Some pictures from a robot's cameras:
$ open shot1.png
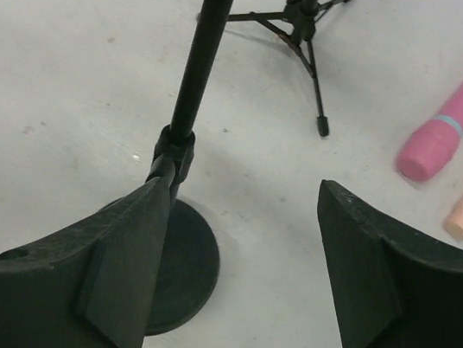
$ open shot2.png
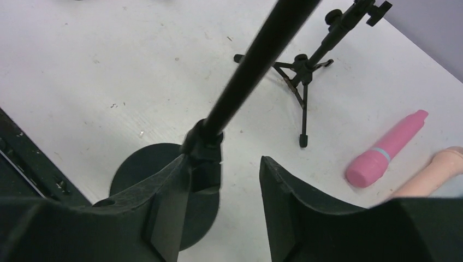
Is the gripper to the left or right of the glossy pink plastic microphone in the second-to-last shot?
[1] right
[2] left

[2]

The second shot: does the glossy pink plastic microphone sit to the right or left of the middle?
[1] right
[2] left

[1]

